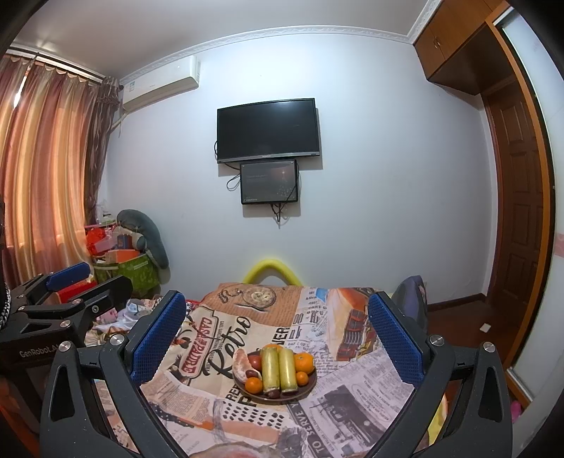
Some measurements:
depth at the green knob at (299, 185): not in view
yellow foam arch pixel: (273, 271)
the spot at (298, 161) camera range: 1.46 metres
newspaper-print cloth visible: Y
